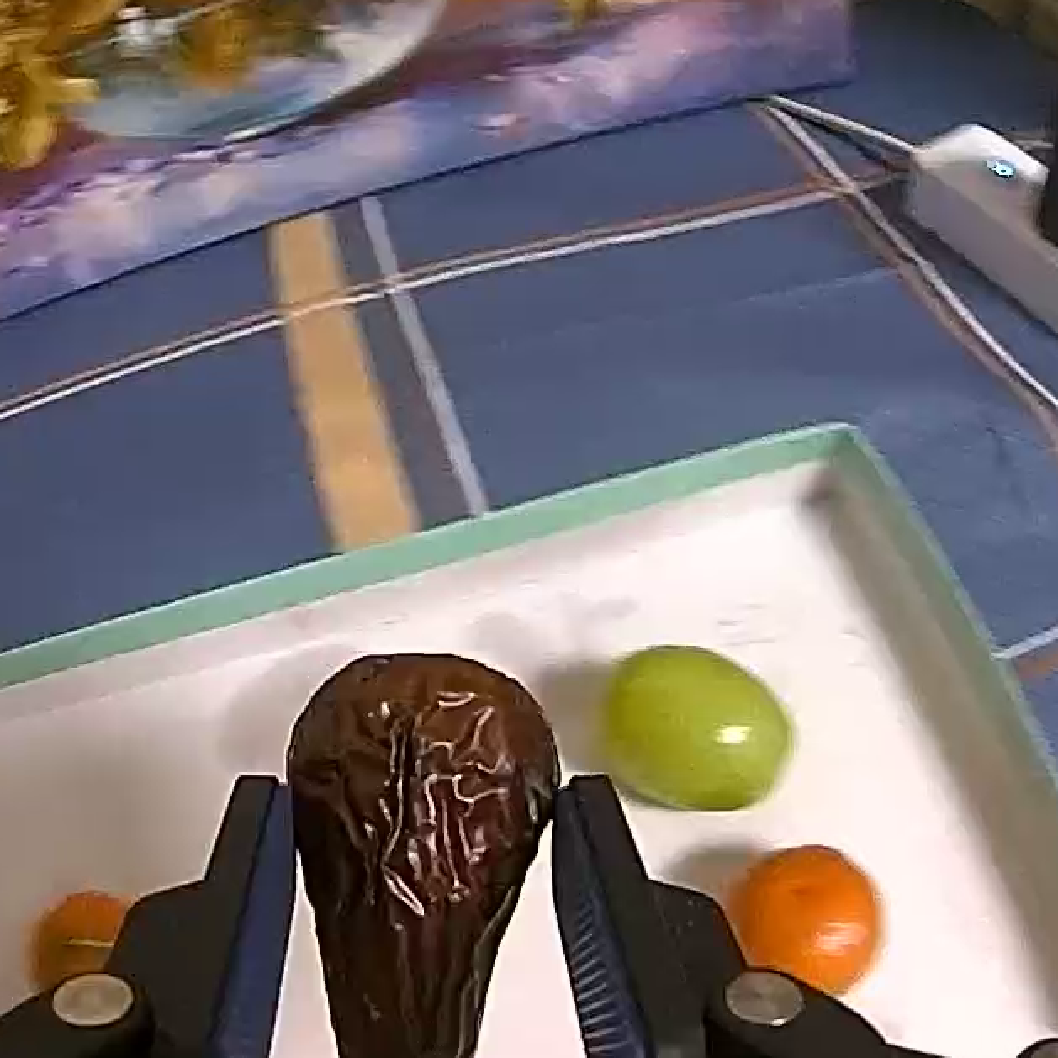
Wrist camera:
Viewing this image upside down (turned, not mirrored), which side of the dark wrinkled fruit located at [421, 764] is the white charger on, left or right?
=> left
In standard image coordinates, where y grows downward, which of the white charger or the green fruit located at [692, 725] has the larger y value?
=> the green fruit
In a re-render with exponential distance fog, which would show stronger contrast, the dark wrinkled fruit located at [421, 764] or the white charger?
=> the dark wrinkled fruit
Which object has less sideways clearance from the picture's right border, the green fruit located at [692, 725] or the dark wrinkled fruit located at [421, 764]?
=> the green fruit
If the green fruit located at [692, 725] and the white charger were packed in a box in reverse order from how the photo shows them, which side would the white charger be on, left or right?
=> left
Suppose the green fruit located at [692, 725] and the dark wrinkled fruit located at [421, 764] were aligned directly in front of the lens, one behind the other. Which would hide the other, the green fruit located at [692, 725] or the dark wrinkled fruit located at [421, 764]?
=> the dark wrinkled fruit
